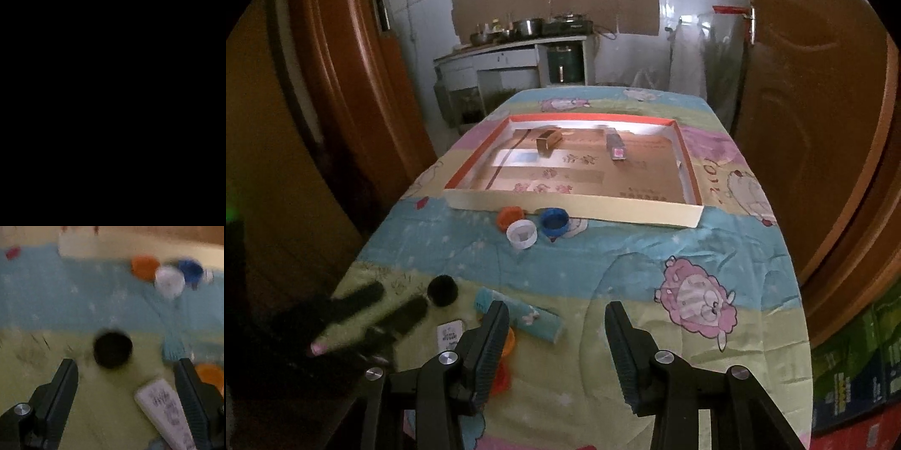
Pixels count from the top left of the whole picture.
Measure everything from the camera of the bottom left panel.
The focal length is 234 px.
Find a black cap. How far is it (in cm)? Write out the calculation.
Location: (112, 348)
Edges: (112, 329), (112, 369)
Size in pixels = 369 - 329 = 40 px
Real size ≈ 3.0 cm
Depth = focal length * real size / size in pixels = 234 * 3.0 / 40 = 17.6 cm
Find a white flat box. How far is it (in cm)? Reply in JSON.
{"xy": [174, 421], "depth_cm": 13.7}
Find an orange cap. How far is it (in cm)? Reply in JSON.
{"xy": [212, 376], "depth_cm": 16.1}
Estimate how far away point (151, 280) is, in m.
0.240
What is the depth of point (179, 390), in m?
0.108
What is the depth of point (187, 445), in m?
0.126
